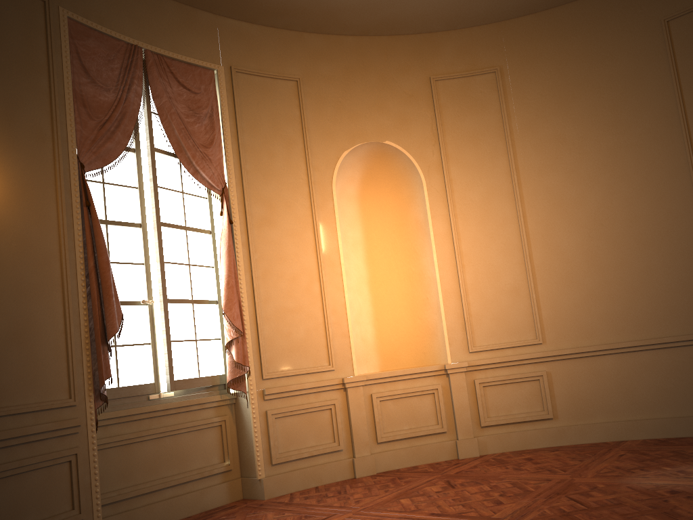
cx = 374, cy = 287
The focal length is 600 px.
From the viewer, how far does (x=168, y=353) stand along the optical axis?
4632 millimetres

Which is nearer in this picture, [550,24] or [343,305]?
[343,305]

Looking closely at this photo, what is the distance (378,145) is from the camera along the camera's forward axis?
6027 millimetres

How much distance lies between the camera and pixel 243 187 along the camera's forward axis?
5.27m

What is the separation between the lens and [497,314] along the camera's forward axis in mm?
5846

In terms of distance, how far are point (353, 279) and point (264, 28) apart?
2.54 m

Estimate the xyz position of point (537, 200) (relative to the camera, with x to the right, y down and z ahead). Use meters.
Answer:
(1.60, -0.86, 5.91)

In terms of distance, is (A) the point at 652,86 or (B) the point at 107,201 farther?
(A) the point at 652,86

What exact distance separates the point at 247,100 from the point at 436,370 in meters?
3.05

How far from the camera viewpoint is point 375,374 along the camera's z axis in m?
5.56

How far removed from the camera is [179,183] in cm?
506

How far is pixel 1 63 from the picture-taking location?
3.76 metres

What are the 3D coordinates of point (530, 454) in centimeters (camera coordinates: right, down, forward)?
(141, 150, 539)

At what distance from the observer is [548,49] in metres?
6.00

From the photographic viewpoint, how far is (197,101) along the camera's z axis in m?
5.10

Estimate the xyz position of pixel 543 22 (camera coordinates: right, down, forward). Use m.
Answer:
(1.70, -2.67, 6.03)

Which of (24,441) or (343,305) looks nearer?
(24,441)

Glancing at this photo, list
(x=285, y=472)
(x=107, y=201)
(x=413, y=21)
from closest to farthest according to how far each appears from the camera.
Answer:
1. (x=107, y=201)
2. (x=285, y=472)
3. (x=413, y=21)

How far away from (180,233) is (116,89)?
118cm

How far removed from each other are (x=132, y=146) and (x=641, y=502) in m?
4.46

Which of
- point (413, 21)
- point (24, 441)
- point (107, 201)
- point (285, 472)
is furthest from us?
point (413, 21)

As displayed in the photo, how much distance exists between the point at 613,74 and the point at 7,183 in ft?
17.0

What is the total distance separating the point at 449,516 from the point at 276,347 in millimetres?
2181
